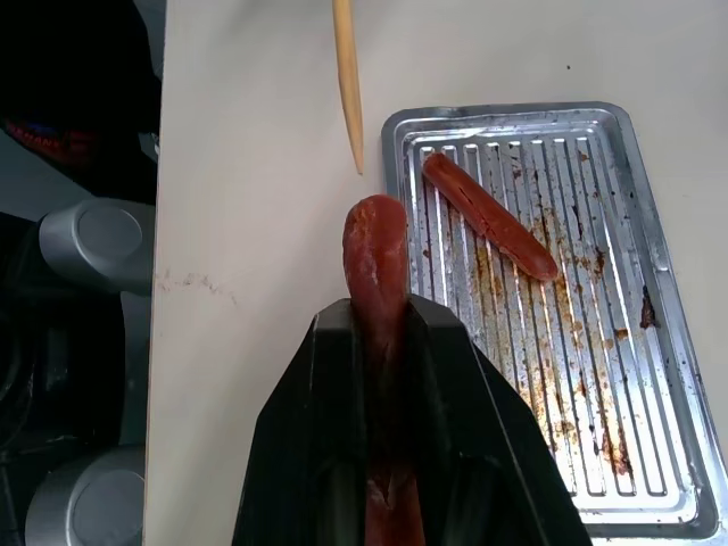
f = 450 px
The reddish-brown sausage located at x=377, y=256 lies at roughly 8.9 centimetres from the camera.
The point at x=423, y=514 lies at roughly 7.2 centimetres from the camera.
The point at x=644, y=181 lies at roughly 23.7 centimetres from the camera.
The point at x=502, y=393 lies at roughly 6.7 centimetres from the camera.
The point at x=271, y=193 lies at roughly 27.4 centimetres from the camera.
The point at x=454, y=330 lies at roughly 7.3 centimetres from the camera.
